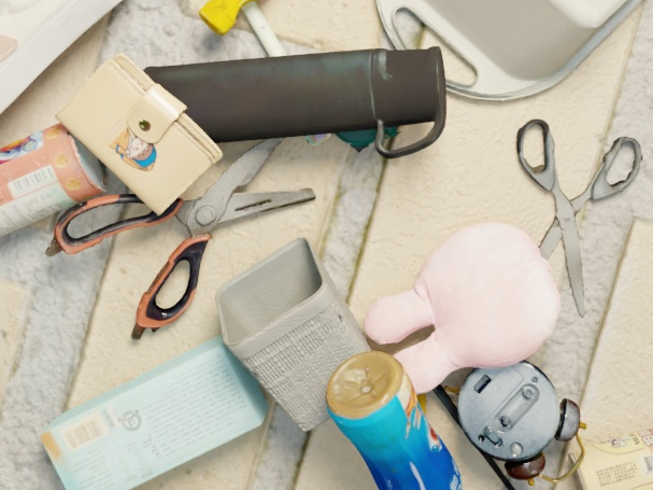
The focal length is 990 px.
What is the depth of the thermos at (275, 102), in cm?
78.6
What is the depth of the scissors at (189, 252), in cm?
82.2
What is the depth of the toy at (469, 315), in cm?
81.0
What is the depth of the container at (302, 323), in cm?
79.4
